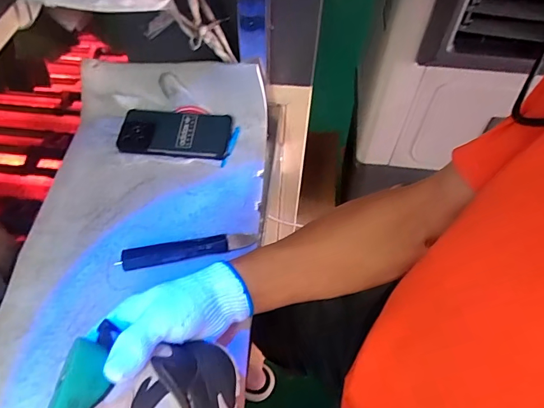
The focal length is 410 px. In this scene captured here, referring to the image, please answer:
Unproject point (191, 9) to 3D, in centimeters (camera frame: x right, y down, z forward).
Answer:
(-9.9, -23.7, 49.8)

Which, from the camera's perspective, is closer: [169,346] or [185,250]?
[169,346]

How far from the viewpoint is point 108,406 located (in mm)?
319

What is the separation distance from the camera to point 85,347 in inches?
13.52

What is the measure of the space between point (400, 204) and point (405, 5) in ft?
1.346

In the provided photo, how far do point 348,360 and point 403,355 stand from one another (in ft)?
0.820

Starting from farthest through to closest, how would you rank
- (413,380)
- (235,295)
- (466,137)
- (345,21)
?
(345,21) → (466,137) → (235,295) → (413,380)

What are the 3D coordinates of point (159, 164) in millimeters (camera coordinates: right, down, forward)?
(-164, -58, 592)

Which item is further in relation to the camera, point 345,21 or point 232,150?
point 345,21

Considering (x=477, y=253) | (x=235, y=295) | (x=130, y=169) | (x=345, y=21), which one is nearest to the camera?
(x=477, y=253)

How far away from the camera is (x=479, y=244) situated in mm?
309

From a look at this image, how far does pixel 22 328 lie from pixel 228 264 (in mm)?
251

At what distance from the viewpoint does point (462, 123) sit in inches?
31.86

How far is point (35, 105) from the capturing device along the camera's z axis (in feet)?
2.361

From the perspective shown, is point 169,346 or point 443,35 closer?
point 169,346

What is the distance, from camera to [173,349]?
37.7cm

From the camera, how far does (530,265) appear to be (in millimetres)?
263

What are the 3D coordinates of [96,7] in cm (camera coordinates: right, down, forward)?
(-16.0, -17.9, 36.8)

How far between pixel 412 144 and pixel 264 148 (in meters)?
0.394

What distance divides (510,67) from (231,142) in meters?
0.459

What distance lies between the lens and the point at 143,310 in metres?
0.377

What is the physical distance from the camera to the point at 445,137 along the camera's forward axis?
0.842m

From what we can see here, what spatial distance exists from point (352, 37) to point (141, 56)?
589 millimetres
